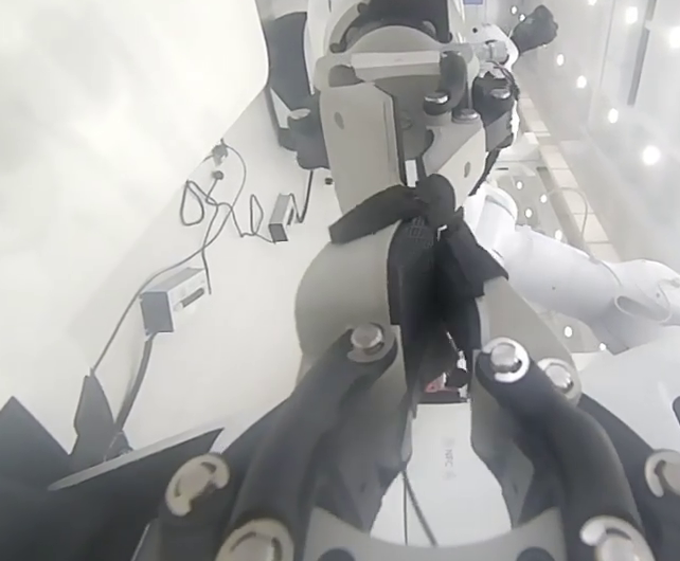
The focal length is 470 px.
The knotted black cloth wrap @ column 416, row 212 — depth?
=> ~12.6 cm
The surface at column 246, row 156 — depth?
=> ~239.1 cm
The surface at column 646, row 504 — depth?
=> ~6.4 cm
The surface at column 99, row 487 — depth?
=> ~74.0 cm
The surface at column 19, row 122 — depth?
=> ~34.1 cm
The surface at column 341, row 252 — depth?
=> ~11.9 cm
